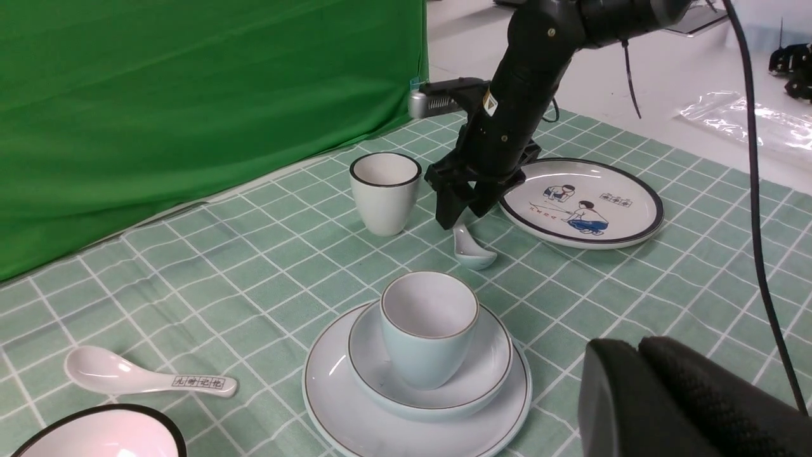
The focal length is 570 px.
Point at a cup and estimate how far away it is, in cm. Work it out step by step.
Position in the image: (429, 305)
Edge pixels: (407, 383), (439, 273)
Size in the image = √((439 - 407)² + (383 - 273)²) = 115 px
Real size ≈ 8.9 cm
Distance = focal length · real size / size in the image = 570 · 8.9 / 115 = 44.1 cm
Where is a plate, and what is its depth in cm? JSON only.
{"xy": [582, 205], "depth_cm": 69.3}
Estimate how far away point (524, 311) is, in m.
0.547
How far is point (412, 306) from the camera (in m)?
0.449
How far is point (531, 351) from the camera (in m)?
0.506
